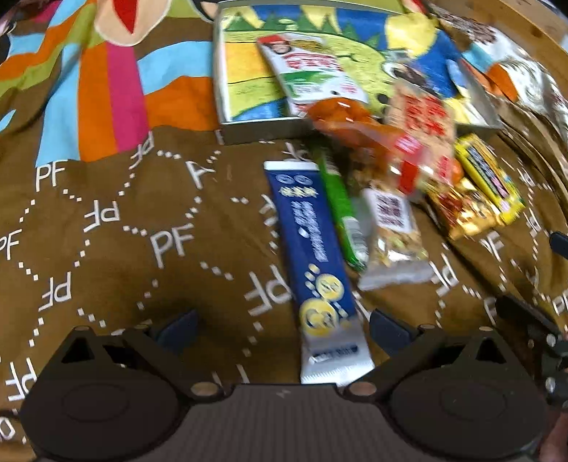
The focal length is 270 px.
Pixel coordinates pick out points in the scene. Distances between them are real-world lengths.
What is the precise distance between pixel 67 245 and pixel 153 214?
7.6 centimetres

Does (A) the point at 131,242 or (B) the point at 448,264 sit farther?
(B) the point at 448,264

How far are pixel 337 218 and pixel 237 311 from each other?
0.098 metres

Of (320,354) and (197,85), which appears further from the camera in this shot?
(197,85)

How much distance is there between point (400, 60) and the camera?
29.5 cm

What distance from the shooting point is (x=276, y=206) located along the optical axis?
197 millimetres

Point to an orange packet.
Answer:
(350, 120)

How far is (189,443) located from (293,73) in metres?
0.287

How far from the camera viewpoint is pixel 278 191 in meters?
0.202

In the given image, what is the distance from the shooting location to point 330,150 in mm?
238

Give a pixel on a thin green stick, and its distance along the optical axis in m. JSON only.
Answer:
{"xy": [339, 207], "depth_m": 0.200}

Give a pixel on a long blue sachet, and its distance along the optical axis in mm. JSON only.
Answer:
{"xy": [313, 247], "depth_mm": 176}

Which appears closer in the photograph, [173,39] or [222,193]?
[222,193]

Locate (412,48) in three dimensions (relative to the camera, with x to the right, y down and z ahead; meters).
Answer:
(0.203, -0.294, 0.321)

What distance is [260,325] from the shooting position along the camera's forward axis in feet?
0.501

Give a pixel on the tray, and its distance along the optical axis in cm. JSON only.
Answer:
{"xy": [260, 129], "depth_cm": 22.6}

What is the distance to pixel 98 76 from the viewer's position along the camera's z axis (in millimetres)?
220

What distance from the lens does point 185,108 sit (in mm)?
235

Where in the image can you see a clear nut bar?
(393, 240)

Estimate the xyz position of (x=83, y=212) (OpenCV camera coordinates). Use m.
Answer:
(-0.157, -0.017, 0.168)

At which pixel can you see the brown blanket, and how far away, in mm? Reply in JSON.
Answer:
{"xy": [99, 247], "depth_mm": 163}

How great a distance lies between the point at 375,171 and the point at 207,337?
166 mm

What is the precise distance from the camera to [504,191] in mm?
216
